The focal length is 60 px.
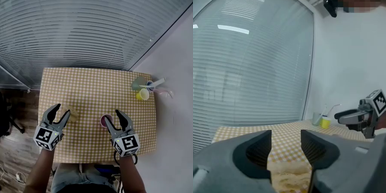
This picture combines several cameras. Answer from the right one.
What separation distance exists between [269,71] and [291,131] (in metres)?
0.396

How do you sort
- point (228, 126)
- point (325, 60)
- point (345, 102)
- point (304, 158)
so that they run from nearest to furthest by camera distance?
point (304, 158)
point (228, 126)
point (345, 102)
point (325, 60)

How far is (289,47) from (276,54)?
14.2 centimetres

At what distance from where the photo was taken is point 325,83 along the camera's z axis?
2.016 feet

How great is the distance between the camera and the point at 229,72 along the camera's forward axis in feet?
0.862

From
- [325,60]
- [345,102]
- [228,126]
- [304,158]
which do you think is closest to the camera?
[304,158]

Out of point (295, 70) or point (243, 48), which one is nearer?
point (243, 48)

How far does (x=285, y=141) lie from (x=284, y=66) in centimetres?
46.4

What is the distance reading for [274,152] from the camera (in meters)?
0.173

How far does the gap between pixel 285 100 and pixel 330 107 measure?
0.431 metres

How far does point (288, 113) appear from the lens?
52.4cm

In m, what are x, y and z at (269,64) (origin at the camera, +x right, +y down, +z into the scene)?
(-0.128, -0.210, 0.388)

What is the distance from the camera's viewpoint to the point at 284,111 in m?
0.496

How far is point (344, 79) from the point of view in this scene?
0.532 meters

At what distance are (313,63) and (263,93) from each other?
553 mm

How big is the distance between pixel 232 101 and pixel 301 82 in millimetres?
524

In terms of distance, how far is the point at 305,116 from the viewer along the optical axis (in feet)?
2.027

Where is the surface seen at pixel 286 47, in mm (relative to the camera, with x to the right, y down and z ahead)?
(-19, -386, 440)

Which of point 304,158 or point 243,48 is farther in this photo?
point 243,48

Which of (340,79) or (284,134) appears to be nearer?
(284,134)

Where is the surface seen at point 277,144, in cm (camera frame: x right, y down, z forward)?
(-4.7, 19.4, 21.7)

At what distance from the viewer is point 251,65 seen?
327 millimetres

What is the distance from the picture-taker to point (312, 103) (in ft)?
2.071
